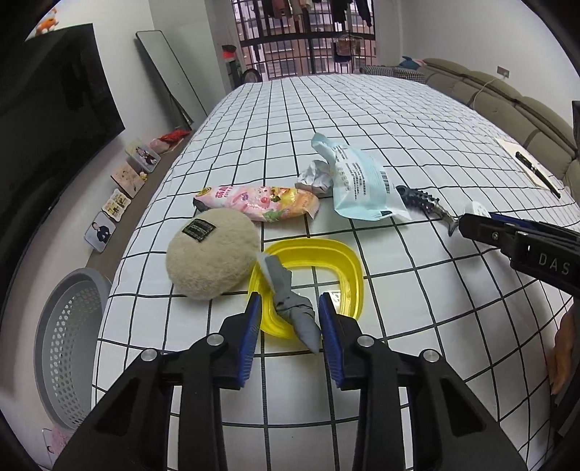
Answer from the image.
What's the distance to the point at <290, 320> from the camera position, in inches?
roughly 4.8 in

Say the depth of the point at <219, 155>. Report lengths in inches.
roughly 12.1 in

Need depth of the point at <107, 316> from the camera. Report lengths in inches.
roughly 5.8 in

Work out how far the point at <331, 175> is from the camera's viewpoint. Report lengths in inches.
roughly 7.2 in

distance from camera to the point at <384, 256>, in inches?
roughly 6.3 in

